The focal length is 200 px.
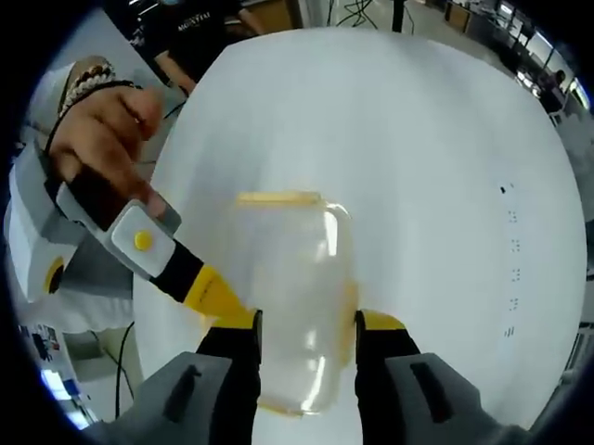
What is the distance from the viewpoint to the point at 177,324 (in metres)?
0.205

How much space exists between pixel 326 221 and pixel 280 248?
0.186 feet

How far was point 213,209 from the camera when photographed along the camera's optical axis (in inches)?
9.17

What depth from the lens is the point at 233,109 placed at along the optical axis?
0.900 ft

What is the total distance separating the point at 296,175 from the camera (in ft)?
0.738

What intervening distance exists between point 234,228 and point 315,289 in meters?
0.116

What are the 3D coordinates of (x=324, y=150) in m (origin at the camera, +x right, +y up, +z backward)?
(0.024, 0.092, -0.227)

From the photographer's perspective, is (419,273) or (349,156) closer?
(419,273)

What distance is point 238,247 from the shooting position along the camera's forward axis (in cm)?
21.6

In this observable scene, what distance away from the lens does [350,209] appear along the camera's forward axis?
206mm

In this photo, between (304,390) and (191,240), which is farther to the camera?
(191,240)

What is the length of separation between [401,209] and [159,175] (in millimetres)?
378

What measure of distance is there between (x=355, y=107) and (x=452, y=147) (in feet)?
0.501

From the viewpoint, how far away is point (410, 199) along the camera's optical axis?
0.649ft

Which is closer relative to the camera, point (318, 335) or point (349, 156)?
point (318, 335)

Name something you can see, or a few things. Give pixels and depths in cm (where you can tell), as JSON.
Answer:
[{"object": "white table", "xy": [418, 138], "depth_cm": 21.3}, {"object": "yellow latches", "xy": [277, 197]}, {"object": "clear plastic container", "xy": [295, 297]}]

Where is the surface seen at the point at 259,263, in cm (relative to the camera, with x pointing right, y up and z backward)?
(-5.0, -4.2, -20.8)

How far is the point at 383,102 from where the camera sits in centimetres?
23.5
